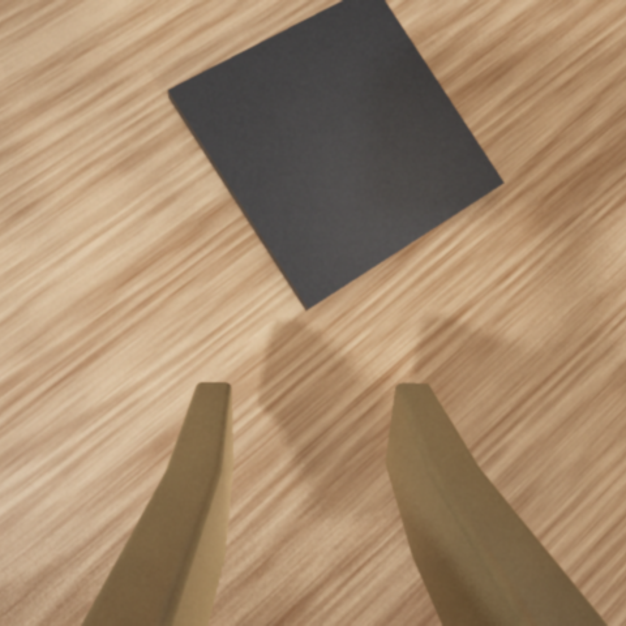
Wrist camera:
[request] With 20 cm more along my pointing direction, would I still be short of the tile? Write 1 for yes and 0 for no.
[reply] 0
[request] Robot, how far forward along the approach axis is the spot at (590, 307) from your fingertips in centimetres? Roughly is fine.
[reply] 7 cm
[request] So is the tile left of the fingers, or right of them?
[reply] right
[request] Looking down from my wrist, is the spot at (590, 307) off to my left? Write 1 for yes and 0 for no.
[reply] 0
